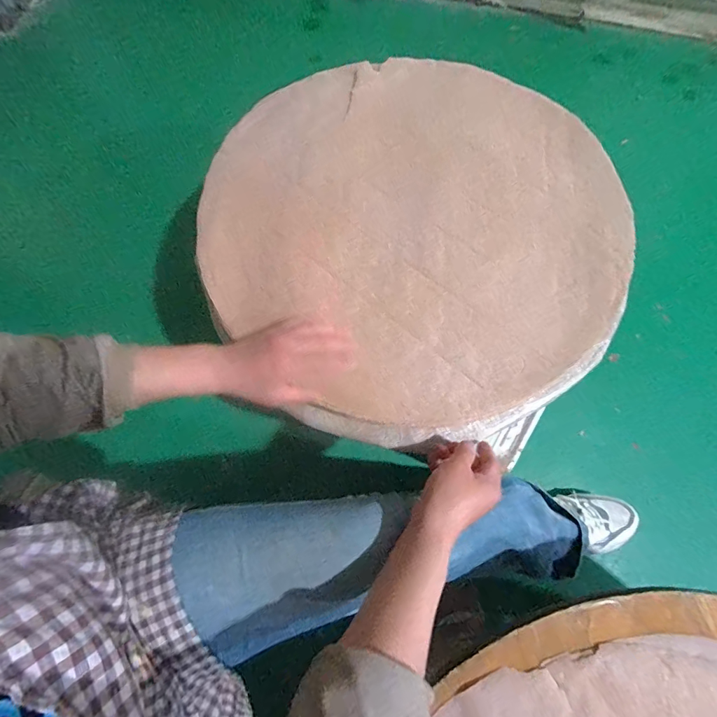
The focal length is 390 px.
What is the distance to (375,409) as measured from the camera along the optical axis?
44.5 centimetres

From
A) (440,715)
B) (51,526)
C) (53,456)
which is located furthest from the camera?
(53,456)

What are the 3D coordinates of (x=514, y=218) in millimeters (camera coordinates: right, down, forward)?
(208, -186, 520)

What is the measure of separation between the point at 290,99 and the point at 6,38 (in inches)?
39.94

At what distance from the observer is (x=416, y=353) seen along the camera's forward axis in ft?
1.52

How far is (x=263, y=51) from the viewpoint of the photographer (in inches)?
45.68

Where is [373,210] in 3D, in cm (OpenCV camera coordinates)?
(2.0, -20.0, 52.8)

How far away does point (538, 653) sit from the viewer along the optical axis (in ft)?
1.25

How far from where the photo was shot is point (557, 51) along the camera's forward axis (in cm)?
103.5

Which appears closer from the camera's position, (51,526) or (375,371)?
(51,526)

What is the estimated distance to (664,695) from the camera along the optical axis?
370mm

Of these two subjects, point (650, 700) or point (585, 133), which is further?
point (585, 133)

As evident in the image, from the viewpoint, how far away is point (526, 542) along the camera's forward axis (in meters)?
0.51

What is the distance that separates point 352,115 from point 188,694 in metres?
0.74

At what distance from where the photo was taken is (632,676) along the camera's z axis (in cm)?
37.3

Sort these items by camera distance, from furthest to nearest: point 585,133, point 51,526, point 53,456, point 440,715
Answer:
point 53,456 → point 585,133 → point 440,715 → point 51,526

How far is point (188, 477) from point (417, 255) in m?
0.61

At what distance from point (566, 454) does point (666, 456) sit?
199 millimetres

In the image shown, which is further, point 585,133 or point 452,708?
point 585,133

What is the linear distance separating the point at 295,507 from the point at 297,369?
0.15 metres

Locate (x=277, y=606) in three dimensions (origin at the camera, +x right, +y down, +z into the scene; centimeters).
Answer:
(-8.0, 24.5, 38.7)

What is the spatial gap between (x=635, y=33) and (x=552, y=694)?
53.89 inches

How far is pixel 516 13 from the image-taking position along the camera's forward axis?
3.396 ft
